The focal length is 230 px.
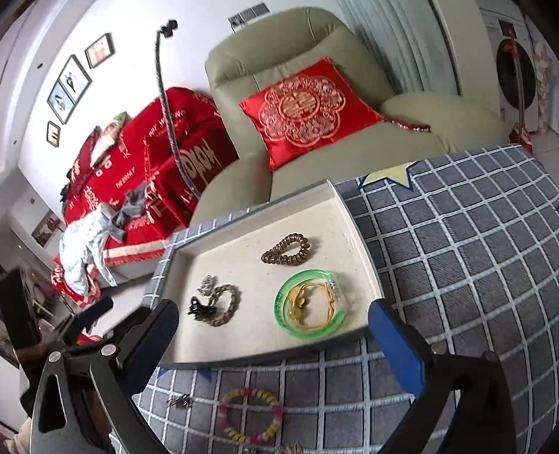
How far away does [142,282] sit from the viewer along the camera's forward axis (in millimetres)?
1533

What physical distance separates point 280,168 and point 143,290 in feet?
4.736

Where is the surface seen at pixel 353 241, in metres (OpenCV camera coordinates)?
(0.087, 0.017, 0.253)

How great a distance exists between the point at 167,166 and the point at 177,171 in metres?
0.055

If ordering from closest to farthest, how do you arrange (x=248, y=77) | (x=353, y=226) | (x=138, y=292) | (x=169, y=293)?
(x=353, y=226) < (x=169, y=293) < (x=248, y=77) < (x=138, y=292)

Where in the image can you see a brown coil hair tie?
(287, 249)

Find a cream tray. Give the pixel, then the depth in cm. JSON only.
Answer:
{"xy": [331, 231], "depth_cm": 28.0}

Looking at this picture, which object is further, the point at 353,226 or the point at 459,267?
the point at 353,226

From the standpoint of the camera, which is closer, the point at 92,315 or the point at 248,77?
the point at 92,315

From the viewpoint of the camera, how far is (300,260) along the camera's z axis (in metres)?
0.262

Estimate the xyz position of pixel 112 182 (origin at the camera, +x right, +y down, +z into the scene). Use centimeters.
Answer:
(-138.1, -39.3, 147.2)

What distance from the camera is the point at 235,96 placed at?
34.28 inches

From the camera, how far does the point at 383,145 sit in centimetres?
50.6

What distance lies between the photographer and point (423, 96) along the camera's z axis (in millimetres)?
552

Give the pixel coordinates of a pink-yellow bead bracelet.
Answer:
(250, 412)

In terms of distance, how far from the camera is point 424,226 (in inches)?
8.67

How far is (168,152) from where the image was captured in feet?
3.097

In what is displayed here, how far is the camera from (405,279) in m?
0.193

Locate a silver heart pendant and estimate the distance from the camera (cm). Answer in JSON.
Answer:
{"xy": [207, 283], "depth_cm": 31.0}

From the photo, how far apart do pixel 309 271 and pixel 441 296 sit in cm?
13.9

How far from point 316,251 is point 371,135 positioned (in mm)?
475
